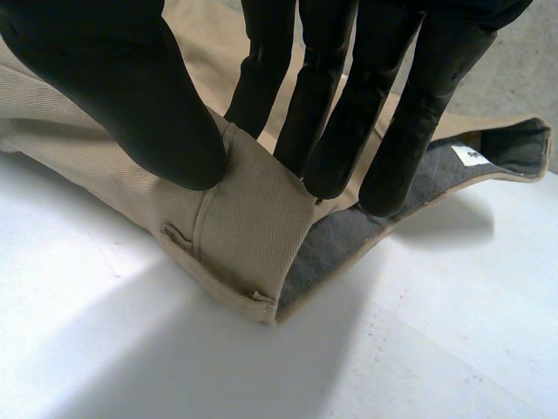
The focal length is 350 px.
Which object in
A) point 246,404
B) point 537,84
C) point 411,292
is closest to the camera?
point 246,404

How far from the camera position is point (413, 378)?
163mm

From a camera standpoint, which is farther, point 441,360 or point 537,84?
point 537,84

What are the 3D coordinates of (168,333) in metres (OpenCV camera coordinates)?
(-0.046, 0.054, 0.146)

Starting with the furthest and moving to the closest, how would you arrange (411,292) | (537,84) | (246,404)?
(537,84) > (411,292) > (246,404)

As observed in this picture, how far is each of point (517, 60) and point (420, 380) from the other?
57.5 cm

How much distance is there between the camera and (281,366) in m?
0.151

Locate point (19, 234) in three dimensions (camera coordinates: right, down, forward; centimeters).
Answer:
(-12.2, 1.3, 16.1)

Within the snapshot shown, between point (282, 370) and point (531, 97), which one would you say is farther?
point (531, 97)

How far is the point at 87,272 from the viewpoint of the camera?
156 millimetres

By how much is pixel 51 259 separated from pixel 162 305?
0.056 m

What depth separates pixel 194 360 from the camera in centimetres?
14.2

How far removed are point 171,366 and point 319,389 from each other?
6.4cm

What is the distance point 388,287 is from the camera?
0.199 m

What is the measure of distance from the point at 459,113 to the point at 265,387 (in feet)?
2.003

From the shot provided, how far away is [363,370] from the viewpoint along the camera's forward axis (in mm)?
159

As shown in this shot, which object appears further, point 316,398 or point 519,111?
point 519,111

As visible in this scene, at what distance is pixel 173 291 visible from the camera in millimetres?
159

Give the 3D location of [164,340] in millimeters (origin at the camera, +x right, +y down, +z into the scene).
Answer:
(-47, 56, 144)

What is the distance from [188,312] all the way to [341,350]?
0.074 m

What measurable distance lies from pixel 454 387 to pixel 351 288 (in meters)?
0.067

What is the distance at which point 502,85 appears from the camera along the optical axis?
555 mm

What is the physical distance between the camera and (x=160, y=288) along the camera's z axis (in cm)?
15.9
